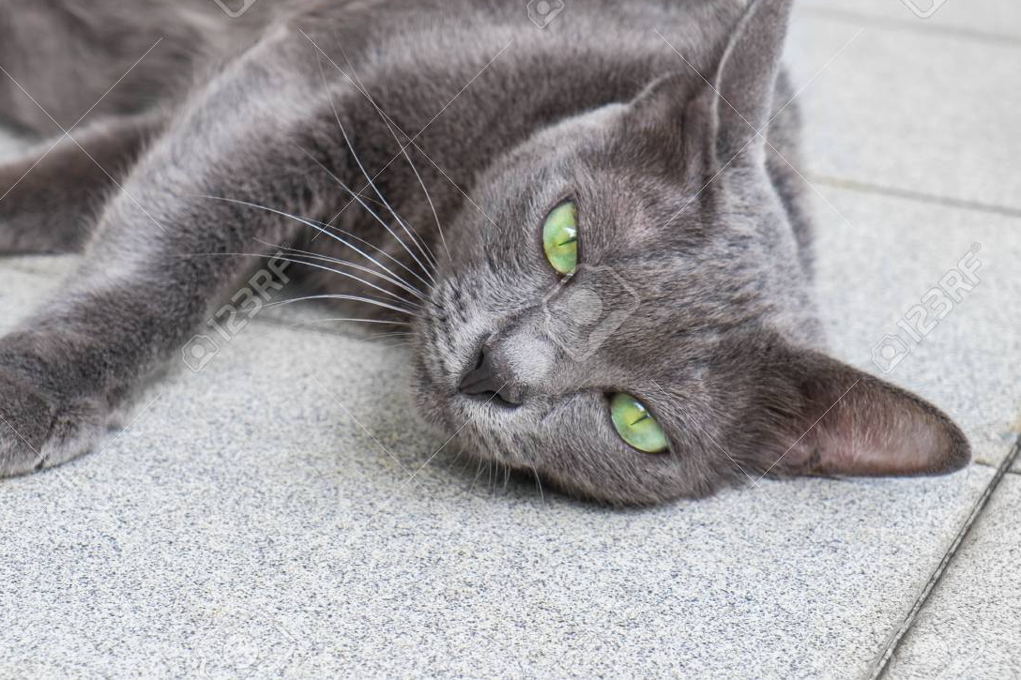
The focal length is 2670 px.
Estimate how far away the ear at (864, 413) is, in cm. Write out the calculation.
Endpoints: (757, 434), (968, 441)
Actual size ≈ 5.1 cm
Size in the image = √((968 - 757)² + (441 - 434)²) = 211 px
Distance from the camera = focal length · actual size / size in the image = 2670 · 5.1 / 211 = 64.5 cm
